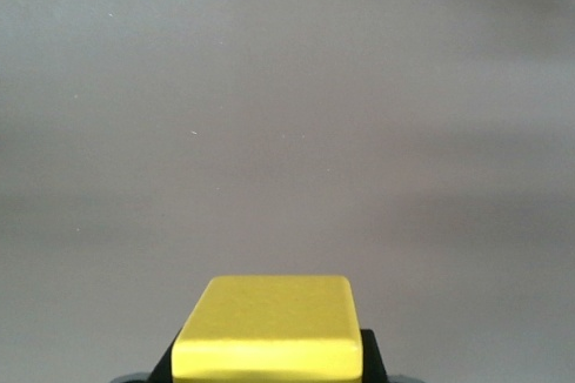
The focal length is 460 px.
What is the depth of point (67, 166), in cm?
51.4
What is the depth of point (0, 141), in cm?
50.6
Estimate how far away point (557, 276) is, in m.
0.554
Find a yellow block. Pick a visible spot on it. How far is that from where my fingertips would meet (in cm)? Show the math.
Where the fingertips would meet: pixel (279, 354), depth ≈ 16.4 cm
Yellow block: pixel (266, 357), depth ≈ 11.8 cm
Ahead = object depth - fingertip depth = 11.8 - 16.4 = -4.6 cm
Right of the fingertips ≈ 0.0 cm
Down from the fingertips ≈ -1.6 cm
Straight-line distance = √(ahead² + right² + down²) = √((-4.6)² + 0.0² + (-1.6)²) = 4.9 cm
